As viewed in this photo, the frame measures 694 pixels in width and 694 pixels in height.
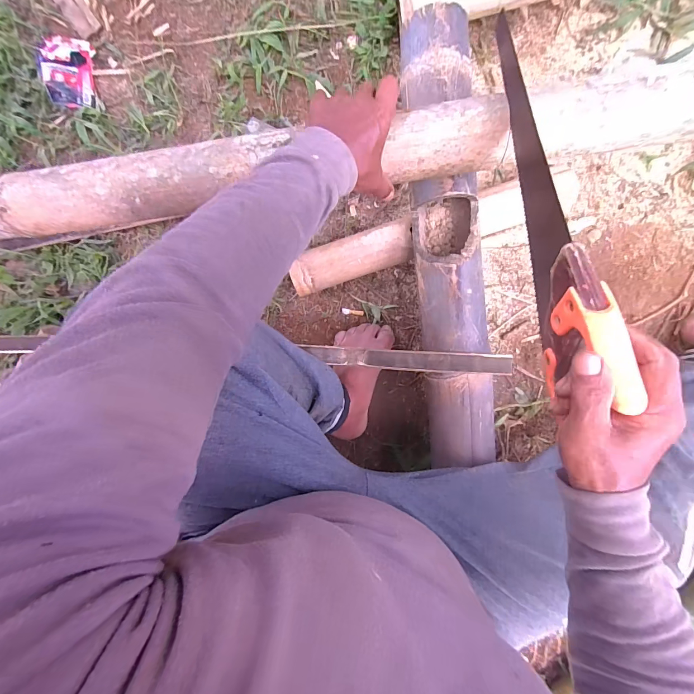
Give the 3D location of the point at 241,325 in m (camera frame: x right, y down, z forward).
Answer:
(-0.077, -0.016, 0.256)

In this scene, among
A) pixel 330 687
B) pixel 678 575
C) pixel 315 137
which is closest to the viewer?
pixel 330 687

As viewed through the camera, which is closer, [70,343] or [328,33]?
[70,343]

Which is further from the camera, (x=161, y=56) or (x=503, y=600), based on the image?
(x=161, y=56)

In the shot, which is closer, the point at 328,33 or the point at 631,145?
the point at 631,145

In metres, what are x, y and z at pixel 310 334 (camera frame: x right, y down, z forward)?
(-0.067, -0.022, 0.650)

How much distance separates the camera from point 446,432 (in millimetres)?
522

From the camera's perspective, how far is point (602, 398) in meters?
0.25

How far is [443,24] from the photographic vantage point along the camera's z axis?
46.8 cm

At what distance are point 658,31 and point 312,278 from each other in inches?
29.87

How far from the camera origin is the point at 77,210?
459 mm

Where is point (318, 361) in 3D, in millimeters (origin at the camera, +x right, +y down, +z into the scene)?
(-41, 21, 504)

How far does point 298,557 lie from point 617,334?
0.892 feet

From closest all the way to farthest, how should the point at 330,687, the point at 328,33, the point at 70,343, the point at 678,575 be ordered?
1. the point at 330,687
2. the point at 70,343
3. the point at 678,575
4. the point at 328,33

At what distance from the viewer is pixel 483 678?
19.3cm

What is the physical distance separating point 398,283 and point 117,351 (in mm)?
532

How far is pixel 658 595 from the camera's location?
256mm

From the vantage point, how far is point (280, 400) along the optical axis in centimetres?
37.4

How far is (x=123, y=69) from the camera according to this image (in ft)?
2.20

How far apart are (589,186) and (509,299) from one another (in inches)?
9.67

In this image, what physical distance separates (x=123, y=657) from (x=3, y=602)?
0.04 metres

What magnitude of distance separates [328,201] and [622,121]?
35.3cm

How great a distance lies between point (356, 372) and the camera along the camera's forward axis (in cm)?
57.7
